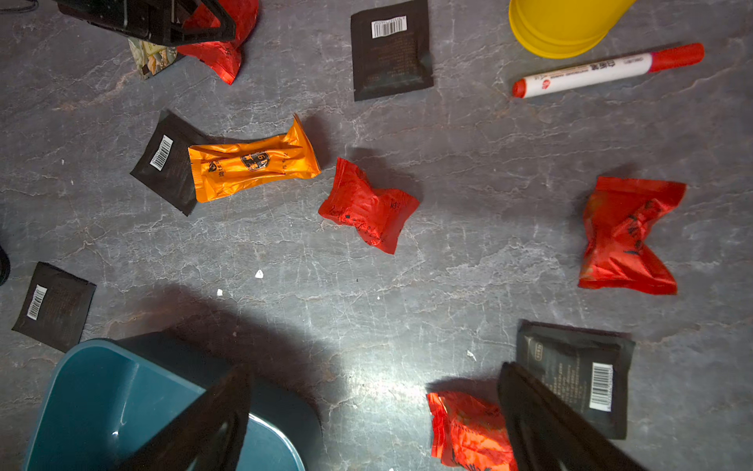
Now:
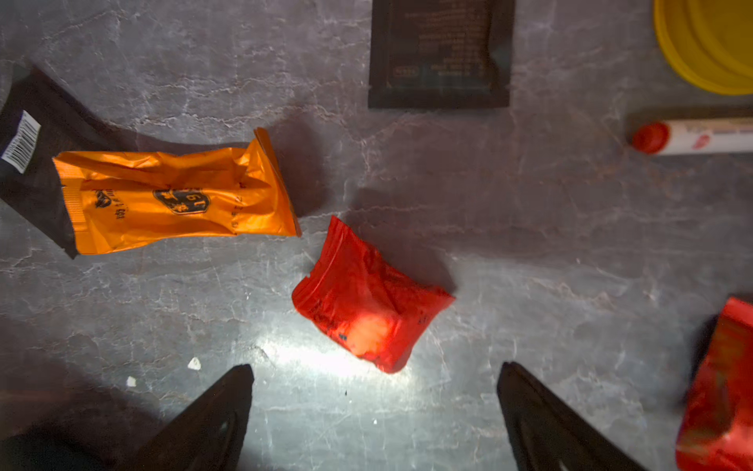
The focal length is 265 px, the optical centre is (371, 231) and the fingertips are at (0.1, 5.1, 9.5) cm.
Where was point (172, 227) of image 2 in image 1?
[249, 176]
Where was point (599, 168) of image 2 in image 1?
[496, 113]
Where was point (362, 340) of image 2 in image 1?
[360, 215]
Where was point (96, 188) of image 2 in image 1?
[209, 161]
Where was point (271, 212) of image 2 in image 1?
[303, 157]
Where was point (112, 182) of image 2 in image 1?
[216, 158]
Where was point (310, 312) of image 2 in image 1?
[329, 213]
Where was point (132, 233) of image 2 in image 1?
[228, 182]
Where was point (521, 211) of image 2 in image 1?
[453, 145]
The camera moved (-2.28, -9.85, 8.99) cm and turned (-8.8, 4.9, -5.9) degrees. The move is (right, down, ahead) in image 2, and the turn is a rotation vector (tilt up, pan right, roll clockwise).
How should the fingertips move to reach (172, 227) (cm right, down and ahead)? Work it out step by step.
In image 1: (249, 176)
Lens distortion: small
Corrected for the turn = (249, 176) rotated by (8.8, -4.9, 5.9) degrees = (222, 113)
Disparity in y = 113 - 227 = -114 px
Pixels from centre = 113 - 231 = -118 px
Depth = (focal length * move down - pixels from centre * move ahead) / disparity = (265 * (-9.85) - (-118) * 8.99) / (-114) = (-2610.25 - (-1060.82)) / (-114) = -1549.43 / (-114) = 13.6 cm
Right of the camera = (x - centre x) * depth / focal length = (172 - 371) * 13.6 / 265 = -10.2 cm
Down from the camera = (y - centre y) * depth / focal length = (227 - 231) * 13.6 / 265 = -0.2 cm
From the fingertips = (right, down, depth) - fingertips = (-10.2, -0.2, 13.6) - (0.1, 5.1, 9.5) = (-10.3, -5.3, 4.1) cm
Would the fingertips close on that exact spot? no
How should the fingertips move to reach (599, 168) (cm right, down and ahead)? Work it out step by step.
In image 1: (496, 113)
Lens distortion: small
Corrected for the turn = (496, 113) rotated by (8.8, -4.9, 5.9) degrees = (492, 80)
Disparity in x = 492 - 599 = -107 px
Pixels from centre = 492 - 371 = 121 px
Depth = (focal length * move right - pixels from centre * move ahead) / disparity = (265 * (-2.28) - 121 * 8.99) / (-107) = (-604.2 - 1087.79) / (-107) = -1691.99 / (-107) = 15.8 cm
Right of the camera ≈ 13.6 cm
Down from the camera ≈ -3.5 cm
From the fingertips = (right, down, depth) - fingertips = (13.6, -3.5, 15.8) - (0.1, 5.1, 9.5) = (13.5, -8.6, 6.3) cm
Would the fingertips close on that exact spot? no
